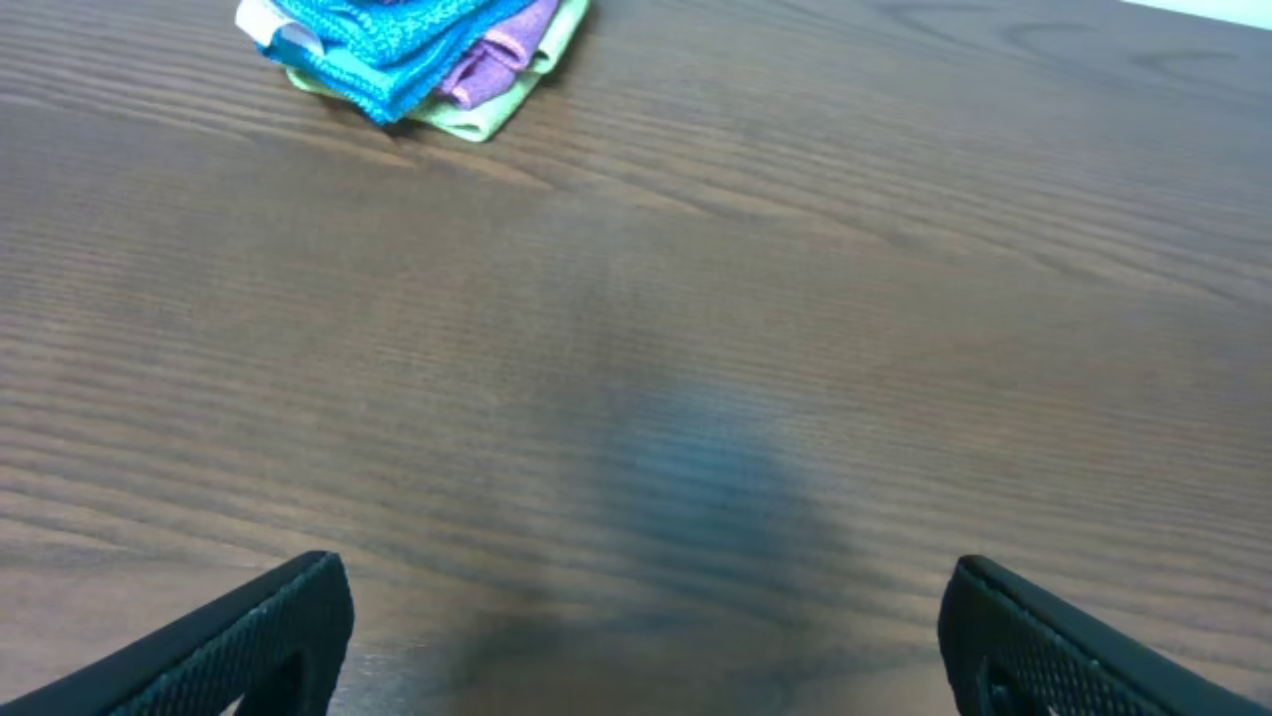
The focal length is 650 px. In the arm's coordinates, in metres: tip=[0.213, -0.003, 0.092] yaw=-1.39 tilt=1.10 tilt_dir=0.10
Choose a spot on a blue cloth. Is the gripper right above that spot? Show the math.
Blue cloth: pixel (386, 86)
Spot straight below the gripper: (578, 701)
Gap right in the image ≈ -0.094 m
Gap up in the image ≈ 0.212 m
Image right, in the arm's axes = (cos(yaw), sin(yaw)) = (cos(-1.39), sin(-1.39)) = (0.180, -0.984)
Image up, in the arm's axes = (-sin(yaw), cos(yaw)) = (0.984, 0.180)
Move = gap right * image right + gap up * image up = -0.094 * (0.180, -0.984) + 0.212 * (0.984, 0.180) = (0.192, 0.131) m
Target = tip + move = (0.213, -0.003) + (0.192, 0.131) = (0.405, 0.128) m
Length of the move = sqrt(0.192^2 + 0.131^2) = 0.232 m
Lined up (within 0.02 m)? 0.232 >= 0.02, so no
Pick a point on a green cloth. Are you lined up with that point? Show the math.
Green cloth: pixel (474, 122)
Spot straight below the gripper: (578, 701)
Gap right in the image ≈ -0.064 m
Gap up in the image ≈ 0.233 m
Image right, in the arm's axes = (cos(yaw), sin(yaw)) = (cos(-1.39), sin(-1.39)) = (0.180, -0.984)
Image up, in the arm's axes = (-sin(yaw), cos(yaw)) = (0.984, 0.180)
Move = gap right * image right + gap up * image up = -0.064 * (0.180, -0.984) + 0.233 * (0.984, 0.180) = (0.218, 0.105) m
Target = tip + move = (0.213, -0.003) + (0.218, 0.105) = (0.431, 0.102) m
Length of the move = sqrt(0.218^2 + 0.105^2) = 0.242 m
Lined up (within 0.02 m)? 0.242 >= 0.02, so no
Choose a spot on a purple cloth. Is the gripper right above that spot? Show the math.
Purple cloth: pixel (479, 80)
Spot straight below the gripper: (578, 701)
Gap right in the image ≈ -0.063 m
Gap up in the image ≈ 0.246 m
Image right, in the arm's axes = (cos(yaw), sin(yaw)) = (cos(-1.39), sin(-1.39)) = (0.180, -0.984)
Image up, in the arm's axes = (-sin(yaw), cos(yaw)) = (0.984, 0.180)
Move = gap right * image right + gap up * image up = -0.063 * (0.180, -0.984) + 0.246 * (0.984, 0.180) = (0.231, 0.106) m
Target = tip + move = (0.213, -0.003) + (0.231, 0.106) = (0.444, 0.103) m
Length of the move = sqrt(0.231^2 + 0.106^2) = 0.254 m
Lined up (within 0.02 m)? 0.254 >= 0.02, so no
